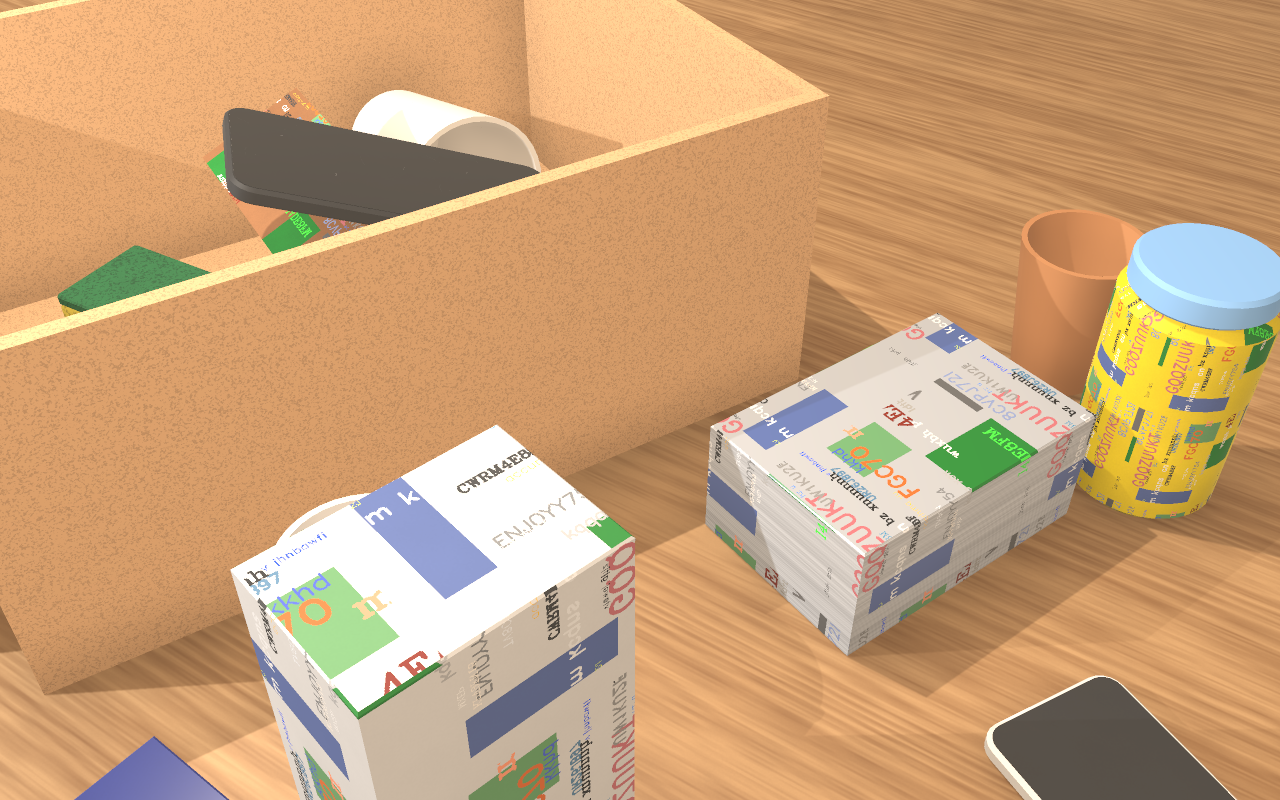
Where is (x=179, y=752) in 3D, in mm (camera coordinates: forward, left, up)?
(509, 187, -143)

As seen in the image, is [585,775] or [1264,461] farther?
[1264,461]

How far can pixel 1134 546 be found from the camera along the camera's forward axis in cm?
59.8

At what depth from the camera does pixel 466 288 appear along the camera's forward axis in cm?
53.1

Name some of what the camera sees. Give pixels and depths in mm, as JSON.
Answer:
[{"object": "box", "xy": [893, 476], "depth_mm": 541}, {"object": "cup", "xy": [1063, 297], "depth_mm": 636}]

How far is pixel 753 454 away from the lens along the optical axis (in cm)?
55.1

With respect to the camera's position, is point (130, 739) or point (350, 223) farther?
point (350, 223)

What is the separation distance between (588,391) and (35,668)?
0.268 m

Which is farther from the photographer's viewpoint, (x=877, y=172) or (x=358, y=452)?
(x=877, y=172)

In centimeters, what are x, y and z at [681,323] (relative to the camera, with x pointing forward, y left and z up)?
(61.6, -2.0, 3.8)

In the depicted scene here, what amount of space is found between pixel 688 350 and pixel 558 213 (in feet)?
0.409

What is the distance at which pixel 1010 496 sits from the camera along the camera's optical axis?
22.11 inches

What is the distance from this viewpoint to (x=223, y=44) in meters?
0.715

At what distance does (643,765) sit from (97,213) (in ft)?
1.528

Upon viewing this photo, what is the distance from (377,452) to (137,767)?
0.166 m

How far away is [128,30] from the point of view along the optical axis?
0.683m

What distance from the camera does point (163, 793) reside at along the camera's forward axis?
1.433ft

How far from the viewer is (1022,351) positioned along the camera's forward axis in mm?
679
